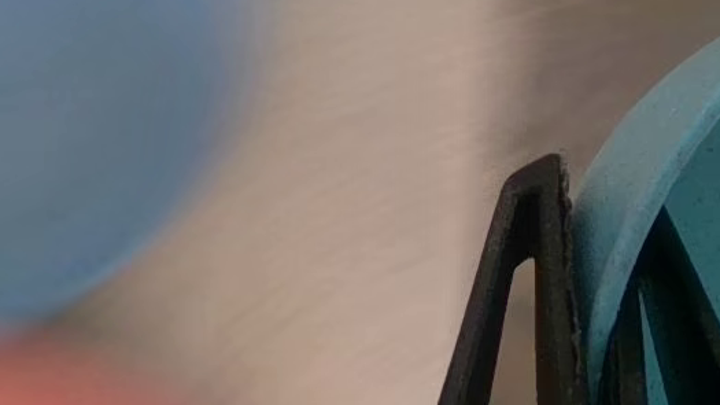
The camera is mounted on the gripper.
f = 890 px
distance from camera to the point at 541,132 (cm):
54.6
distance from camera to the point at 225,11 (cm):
29.6
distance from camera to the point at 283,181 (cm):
31.5
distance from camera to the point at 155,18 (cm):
29.9
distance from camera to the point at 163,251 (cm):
31.3
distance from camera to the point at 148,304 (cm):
31.4
